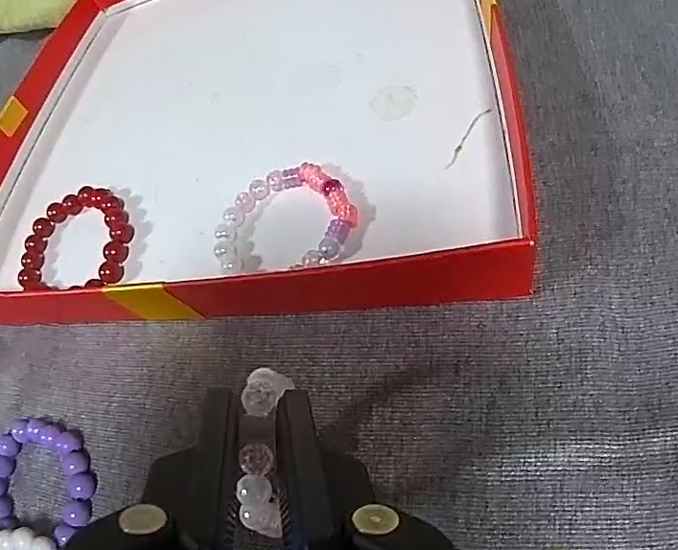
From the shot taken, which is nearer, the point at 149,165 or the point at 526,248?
the point at 526,248

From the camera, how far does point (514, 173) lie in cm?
19.1

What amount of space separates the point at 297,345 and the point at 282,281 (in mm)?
26

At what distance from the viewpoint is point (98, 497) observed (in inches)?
6.96

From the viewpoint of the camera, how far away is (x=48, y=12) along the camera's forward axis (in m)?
0.367

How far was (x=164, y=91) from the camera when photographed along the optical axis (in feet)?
0.935

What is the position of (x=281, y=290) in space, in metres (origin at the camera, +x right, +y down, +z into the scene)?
(-0.017, 0.005, 0.178)

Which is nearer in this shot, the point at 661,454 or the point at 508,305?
the point at 661,454

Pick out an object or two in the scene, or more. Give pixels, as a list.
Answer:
- pink-and-clear bracelet (298,224)

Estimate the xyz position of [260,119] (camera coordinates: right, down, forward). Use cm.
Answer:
(-3.3, -6.8, 24.8)

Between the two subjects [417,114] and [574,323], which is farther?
[417,114]

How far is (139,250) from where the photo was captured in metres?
0.227

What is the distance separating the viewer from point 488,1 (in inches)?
8.32

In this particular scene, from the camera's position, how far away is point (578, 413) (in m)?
0.152

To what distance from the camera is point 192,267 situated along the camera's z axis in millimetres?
215

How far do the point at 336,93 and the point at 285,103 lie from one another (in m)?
0.023

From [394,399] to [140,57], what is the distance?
0.258m

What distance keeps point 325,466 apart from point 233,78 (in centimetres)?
22.4
